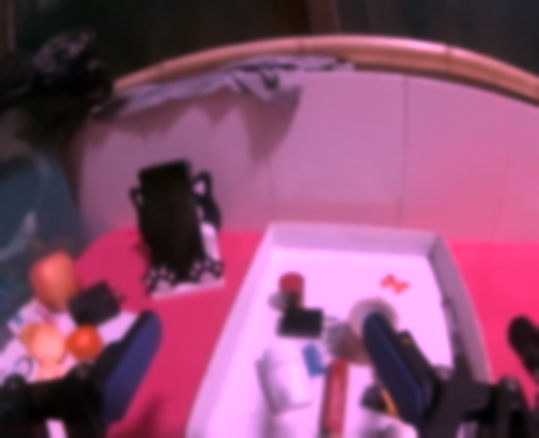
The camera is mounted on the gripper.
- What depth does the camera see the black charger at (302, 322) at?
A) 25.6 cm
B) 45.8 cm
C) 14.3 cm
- A) 25.6 cm
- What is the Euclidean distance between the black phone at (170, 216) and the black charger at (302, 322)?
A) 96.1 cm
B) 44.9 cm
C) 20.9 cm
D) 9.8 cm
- C) 20.9 cm
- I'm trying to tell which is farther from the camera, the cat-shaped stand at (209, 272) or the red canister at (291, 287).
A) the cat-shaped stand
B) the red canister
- A) the cat-shaped stand
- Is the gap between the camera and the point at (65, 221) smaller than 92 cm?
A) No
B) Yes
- B) Yes
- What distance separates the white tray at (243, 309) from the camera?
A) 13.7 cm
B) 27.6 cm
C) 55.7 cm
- B) 27.6 cm
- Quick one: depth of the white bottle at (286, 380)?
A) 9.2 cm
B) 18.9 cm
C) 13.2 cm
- B) 18.9 cm
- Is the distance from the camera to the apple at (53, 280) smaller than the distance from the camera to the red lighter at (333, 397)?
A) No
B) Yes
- A) No
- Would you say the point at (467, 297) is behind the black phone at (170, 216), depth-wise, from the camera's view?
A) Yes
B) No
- B) No
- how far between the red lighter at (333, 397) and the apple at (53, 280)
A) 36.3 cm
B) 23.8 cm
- A) 36.3 cm
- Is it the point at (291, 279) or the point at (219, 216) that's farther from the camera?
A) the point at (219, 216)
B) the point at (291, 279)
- A) the point at (219, 216)
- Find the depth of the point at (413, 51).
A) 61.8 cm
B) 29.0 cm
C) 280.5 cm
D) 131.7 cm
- B) 29.0 cm
